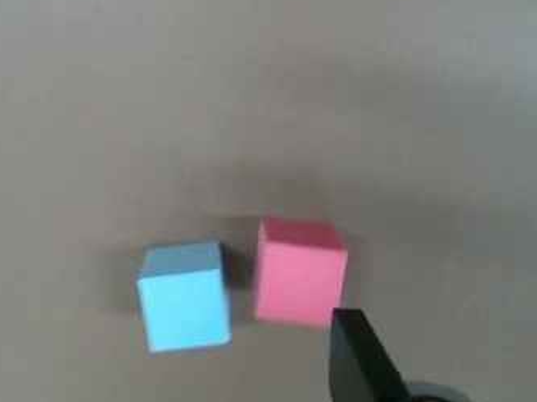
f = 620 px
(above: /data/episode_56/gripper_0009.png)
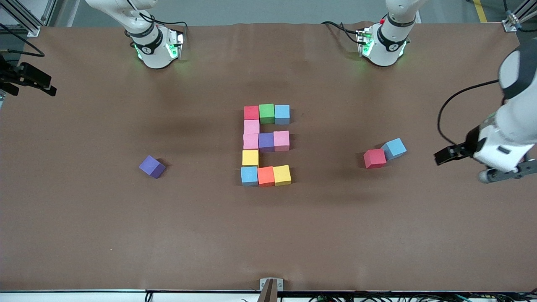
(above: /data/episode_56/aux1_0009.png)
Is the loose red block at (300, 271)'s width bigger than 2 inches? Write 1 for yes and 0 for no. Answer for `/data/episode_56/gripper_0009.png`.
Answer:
1
